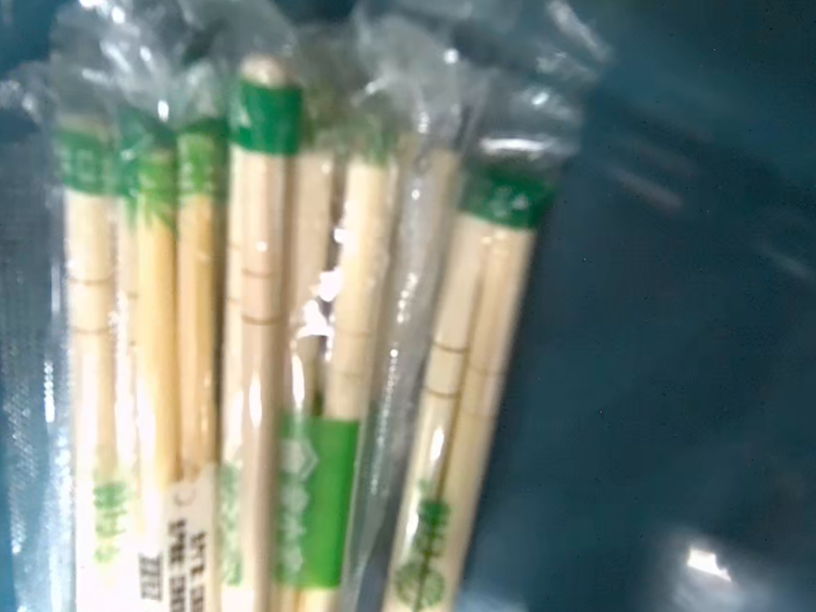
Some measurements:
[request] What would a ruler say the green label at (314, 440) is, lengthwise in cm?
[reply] ~2.5 centimeters
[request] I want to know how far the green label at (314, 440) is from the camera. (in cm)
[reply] ~8.4 centimeters
